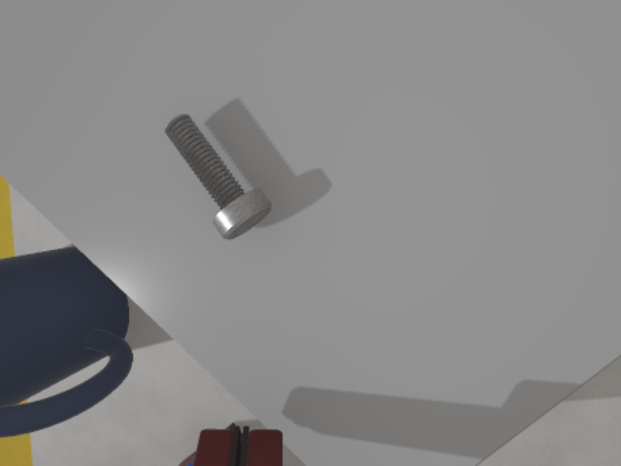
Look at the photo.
(1) What's the z-distance of the bolt at 218,180 from the camera?
Solution: I'd say 10.0 centimeters.
(2) need distance the spot at 447,204 to the bolt at 218,180
Solution: I'd say 5.5 centimeters.
(3) Please tell me the depth of the box at 392,135 as seen from the camera.
Solution: About 9.9 centimeters from the camera.
(4) How big is the depth gap between the spot at 6,230 and the spot at 197,222?
Solution: Estimated 99.2 centimeters.
(5) Compute the depth of the spot at 108,465 in camera coordinates.
Solution: That's 22.9 centimeters.
(6) what's the real distance the spot at 374,276 to the box at 392,135
Solution: approx 3.4 centimeters
(7) What's the range from the camera to the spot at 260,226?
Solution: Around 11.1 centimeters.
